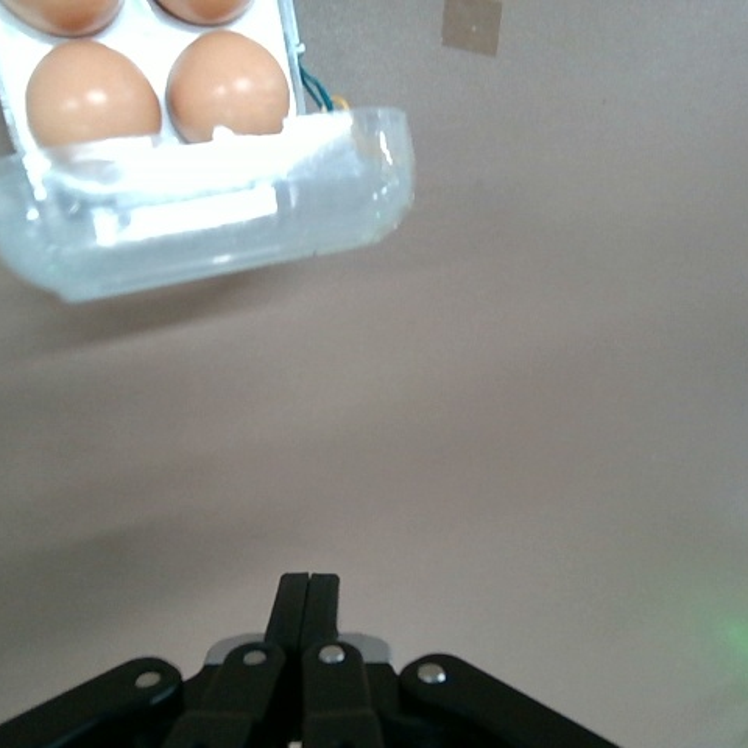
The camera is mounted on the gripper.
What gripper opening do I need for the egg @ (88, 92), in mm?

Approx. 39 mm.

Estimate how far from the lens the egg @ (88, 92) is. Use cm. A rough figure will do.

Approx. 19 cm.

